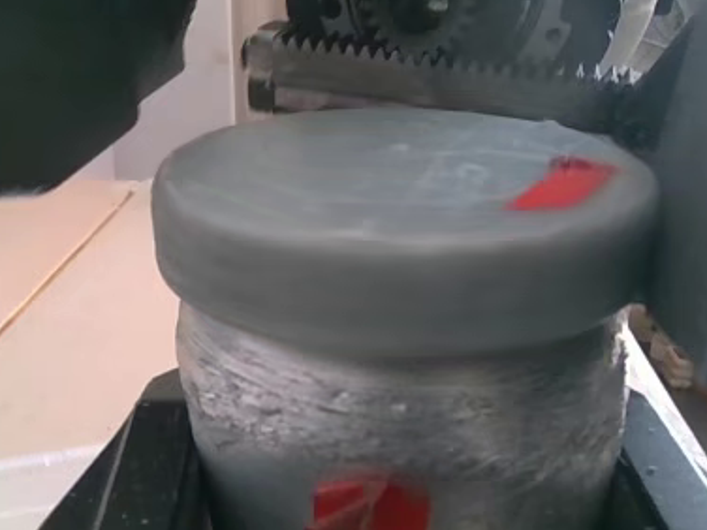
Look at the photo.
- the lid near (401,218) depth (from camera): 57 millimetres
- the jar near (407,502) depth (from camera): 59 millimetres
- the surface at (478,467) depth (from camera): 60 millimetres
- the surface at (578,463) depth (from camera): 64 millimetres
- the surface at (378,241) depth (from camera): 54 millimetres
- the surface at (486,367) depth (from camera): 57 millimetres
